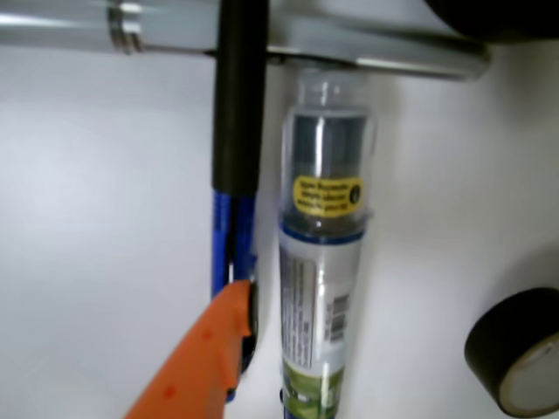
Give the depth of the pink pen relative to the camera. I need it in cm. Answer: Not in view.
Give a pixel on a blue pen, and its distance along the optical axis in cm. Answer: (234,218), 7.1 cm
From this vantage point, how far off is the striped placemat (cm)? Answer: Not in the image.
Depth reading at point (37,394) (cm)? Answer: Approximately 10.0 cm.
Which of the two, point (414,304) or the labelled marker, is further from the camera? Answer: Point (414,304).
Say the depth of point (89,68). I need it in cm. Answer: Approximately 6.5 cm.
